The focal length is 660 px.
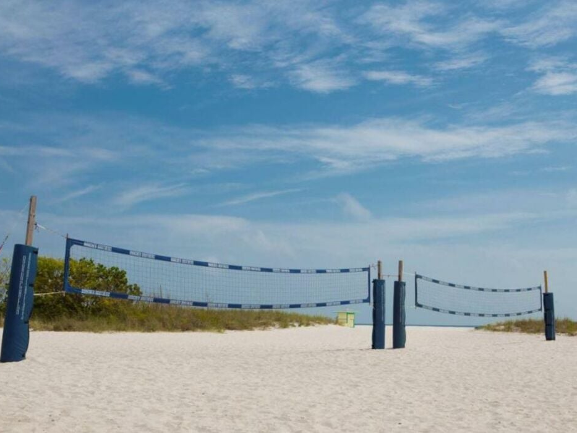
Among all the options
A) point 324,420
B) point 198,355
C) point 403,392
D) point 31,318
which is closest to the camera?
point 324,420

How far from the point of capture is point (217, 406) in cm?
601

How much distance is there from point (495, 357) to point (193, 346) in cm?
550

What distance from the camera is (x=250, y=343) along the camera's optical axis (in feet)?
44.7

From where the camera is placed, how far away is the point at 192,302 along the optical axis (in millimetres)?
11285

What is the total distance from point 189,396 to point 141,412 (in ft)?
2.97

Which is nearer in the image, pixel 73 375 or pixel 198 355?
pixel 73 375

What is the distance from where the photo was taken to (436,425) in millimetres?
5593

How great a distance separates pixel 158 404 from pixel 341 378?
282cm

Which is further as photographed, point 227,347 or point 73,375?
point 227,347

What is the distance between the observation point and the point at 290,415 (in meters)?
5.69

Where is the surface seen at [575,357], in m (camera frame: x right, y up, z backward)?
(5.16, -2.53, -11.80)

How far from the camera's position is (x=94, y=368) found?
323 inches

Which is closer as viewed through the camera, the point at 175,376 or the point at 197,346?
the point at 175,376

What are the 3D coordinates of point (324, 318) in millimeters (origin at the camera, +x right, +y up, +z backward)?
(1265, -3592, -23143)

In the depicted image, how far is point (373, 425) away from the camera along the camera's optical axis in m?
5.50

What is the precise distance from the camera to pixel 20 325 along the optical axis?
889 cm

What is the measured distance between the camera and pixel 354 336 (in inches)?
670

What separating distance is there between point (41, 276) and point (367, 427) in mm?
15640

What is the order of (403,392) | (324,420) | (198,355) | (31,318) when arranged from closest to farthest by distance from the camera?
(324,420) < (403,392) < (198,355) < (31,318)

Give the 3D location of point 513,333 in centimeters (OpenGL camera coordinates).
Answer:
(667, -345, -1944)

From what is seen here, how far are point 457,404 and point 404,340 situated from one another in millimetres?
6060

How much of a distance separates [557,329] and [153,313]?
12003 millimetres
